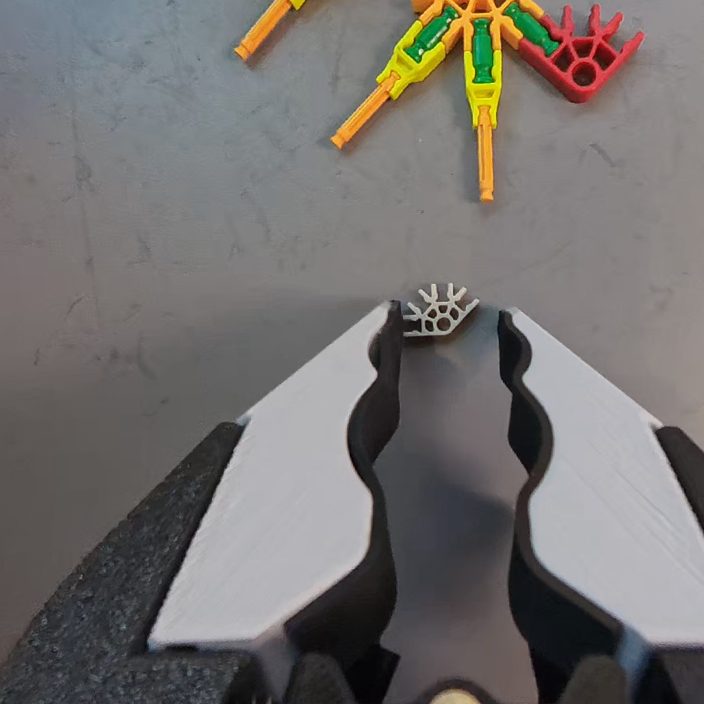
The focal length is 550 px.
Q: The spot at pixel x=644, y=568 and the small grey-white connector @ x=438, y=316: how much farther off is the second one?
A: The gap is 87 mm.
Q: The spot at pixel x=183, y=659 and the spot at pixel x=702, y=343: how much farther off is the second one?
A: The gap is 73 mm.
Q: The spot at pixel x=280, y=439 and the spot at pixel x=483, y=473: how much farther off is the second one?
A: The gap is 55 mm.
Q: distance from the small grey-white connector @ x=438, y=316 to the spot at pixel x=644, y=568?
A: My estimate is 96 mm.
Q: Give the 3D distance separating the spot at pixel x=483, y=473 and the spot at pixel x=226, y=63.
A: roughly 137 mm
